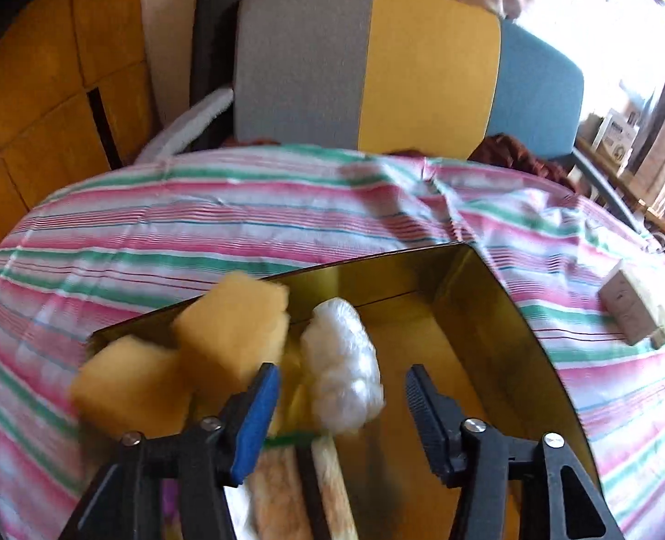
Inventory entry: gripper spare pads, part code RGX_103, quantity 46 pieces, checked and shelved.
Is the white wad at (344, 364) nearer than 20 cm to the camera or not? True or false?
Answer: true
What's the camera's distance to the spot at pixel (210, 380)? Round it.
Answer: 12 cm
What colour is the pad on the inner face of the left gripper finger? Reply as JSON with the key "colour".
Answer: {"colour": "blue"}
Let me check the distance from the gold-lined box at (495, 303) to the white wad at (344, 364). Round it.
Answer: 11 cm
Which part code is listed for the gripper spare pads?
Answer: The part code listed is RGX_103.
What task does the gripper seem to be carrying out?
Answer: It seems to be picking up or placing items in an open box on a cloth-covered surface.
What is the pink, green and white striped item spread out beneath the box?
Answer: A striped cloth
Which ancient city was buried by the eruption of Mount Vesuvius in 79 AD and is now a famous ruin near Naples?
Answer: The city was Pompeii.
